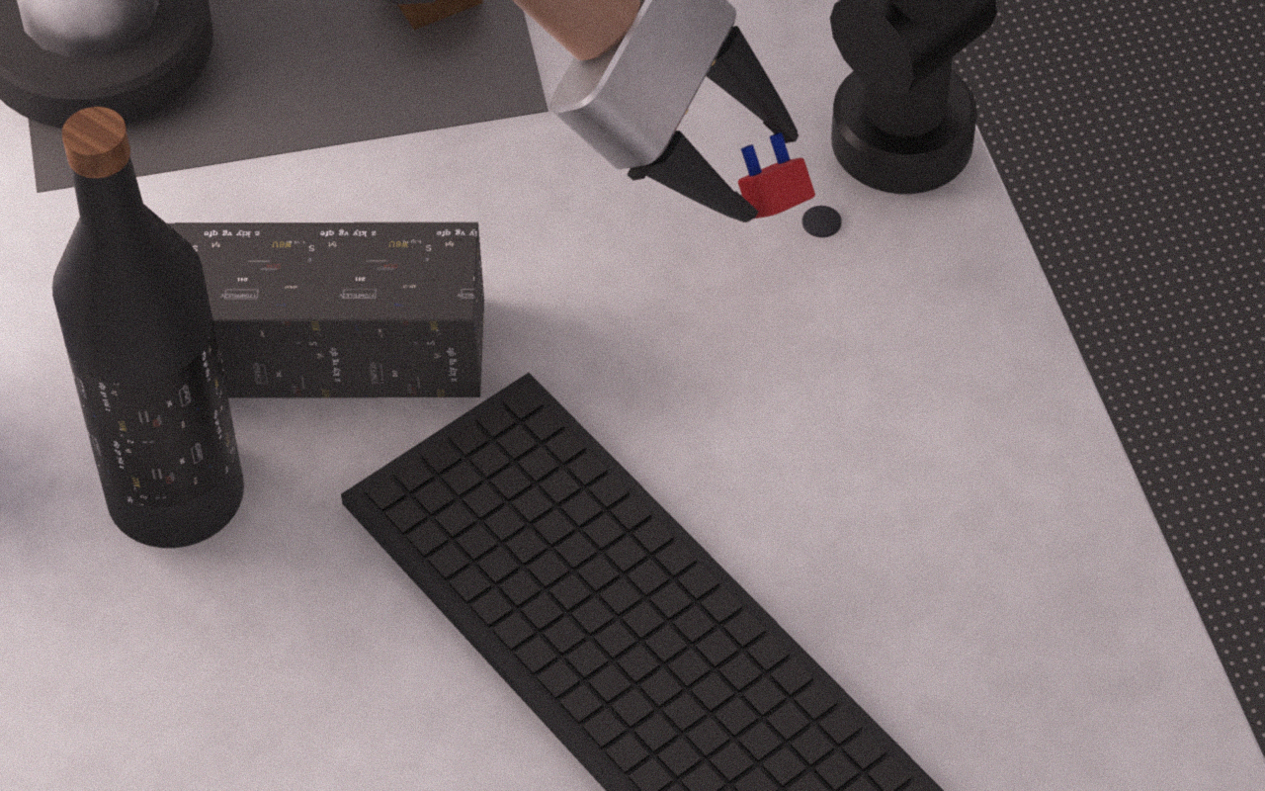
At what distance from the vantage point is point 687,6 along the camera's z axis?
66.70 inches

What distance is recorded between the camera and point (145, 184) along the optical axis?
6.110 feet

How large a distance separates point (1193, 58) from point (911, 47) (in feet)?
4.651

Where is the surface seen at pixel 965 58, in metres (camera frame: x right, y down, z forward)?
(0.328, -0.332, 3.103)

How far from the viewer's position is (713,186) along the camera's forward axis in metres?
1.714

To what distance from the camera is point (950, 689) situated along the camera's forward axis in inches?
65.06

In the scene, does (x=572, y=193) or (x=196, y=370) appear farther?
(x=572, y=193)

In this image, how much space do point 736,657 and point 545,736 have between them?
108 mm

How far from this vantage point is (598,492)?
170.8 cm

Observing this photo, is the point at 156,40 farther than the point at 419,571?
Yes

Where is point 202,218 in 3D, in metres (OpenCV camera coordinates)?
(-0.253, -0.104, 1.847)

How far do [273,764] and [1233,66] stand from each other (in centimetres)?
173.5

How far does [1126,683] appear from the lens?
1.653 metres

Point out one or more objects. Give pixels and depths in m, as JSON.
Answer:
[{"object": "box", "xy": [345, 307], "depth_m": 1.715}, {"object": "coin", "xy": [821, 221], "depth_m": 1.837}]

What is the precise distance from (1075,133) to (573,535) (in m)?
1.466

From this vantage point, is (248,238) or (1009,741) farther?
(248,238)

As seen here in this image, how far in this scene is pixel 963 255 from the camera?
1.824m

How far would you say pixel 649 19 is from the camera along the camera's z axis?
1.678 meters
